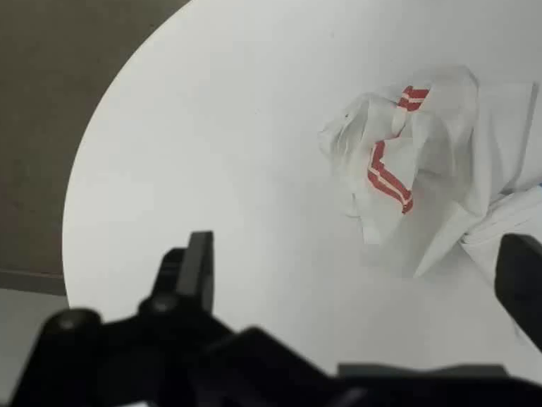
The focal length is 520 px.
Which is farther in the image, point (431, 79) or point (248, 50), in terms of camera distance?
point (248, 50)

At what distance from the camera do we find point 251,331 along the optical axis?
0.320ft

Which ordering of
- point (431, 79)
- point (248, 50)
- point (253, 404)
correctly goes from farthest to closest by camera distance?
point (248, 50)
point (431, 79)
point (253, 404)

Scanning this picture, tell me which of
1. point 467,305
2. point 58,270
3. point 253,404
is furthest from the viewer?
point 58,270

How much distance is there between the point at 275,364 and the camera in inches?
3.57

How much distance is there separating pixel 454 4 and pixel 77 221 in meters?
0.55

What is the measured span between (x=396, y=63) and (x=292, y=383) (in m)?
0.52

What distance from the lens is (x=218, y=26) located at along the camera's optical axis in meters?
0.58

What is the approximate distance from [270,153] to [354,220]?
13.0 centimetres

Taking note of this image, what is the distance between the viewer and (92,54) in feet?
4.56

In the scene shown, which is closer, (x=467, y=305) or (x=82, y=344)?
(x=82, y=344)

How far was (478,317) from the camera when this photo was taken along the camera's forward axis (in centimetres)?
64.2

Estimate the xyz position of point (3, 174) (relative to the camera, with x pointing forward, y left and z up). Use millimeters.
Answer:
(1605, 843, 91)

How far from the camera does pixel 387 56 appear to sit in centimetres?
55.6

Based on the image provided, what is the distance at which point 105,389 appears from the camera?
10.8 centimetres

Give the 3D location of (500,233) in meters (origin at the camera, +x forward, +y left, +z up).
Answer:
(0.540, -0.236, -0.030)

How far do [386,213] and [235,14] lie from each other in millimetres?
276

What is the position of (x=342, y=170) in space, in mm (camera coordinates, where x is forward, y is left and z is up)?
(594, -82, 38)

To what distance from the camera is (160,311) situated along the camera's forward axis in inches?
4.39

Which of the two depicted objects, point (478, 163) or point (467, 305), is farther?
point (467, 305)

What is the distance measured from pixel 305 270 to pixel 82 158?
33.0 centimetres

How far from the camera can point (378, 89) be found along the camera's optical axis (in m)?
0.57

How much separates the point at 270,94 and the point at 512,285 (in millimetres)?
471
